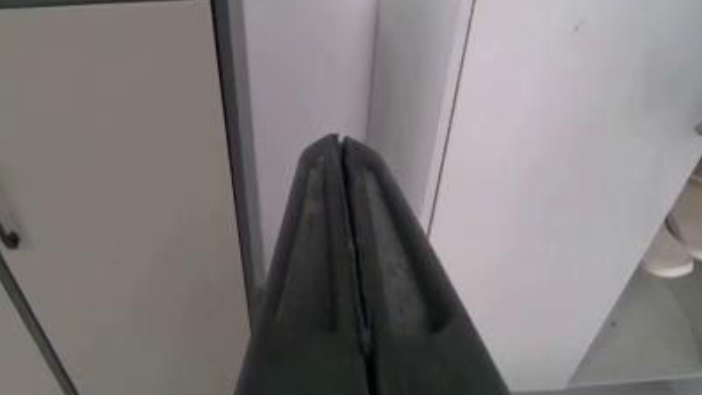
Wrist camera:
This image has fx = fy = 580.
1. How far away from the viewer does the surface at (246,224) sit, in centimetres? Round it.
around 54 centimetres
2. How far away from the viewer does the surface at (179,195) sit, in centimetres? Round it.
around 51 centimetres
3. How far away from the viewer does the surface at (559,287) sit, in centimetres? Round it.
around 67 centimetres
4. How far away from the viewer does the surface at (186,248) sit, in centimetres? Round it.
around 55 centimetres
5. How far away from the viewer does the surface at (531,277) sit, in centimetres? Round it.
around 65 centimetres
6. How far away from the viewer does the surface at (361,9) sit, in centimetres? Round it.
around 68 centimetres
